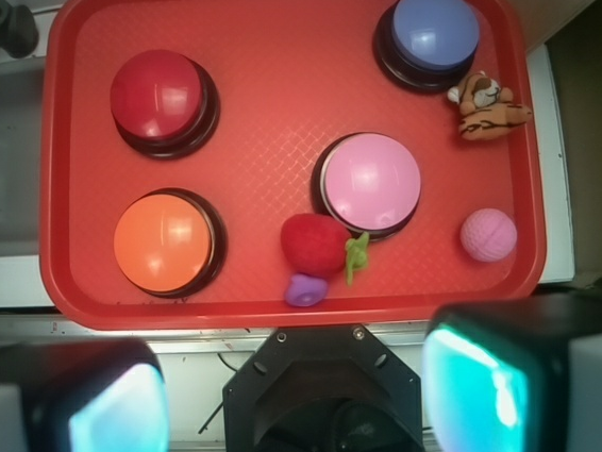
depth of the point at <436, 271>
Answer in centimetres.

About 28.9 centimetres.

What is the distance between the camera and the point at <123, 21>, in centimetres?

Looks like 29.6 centimetres.

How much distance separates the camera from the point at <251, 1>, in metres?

0.301 metres from the camera.

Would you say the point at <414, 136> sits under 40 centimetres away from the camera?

yep

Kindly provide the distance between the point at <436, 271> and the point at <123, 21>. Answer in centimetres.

That's roughly 34.5 centimetres.

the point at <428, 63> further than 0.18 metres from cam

yep

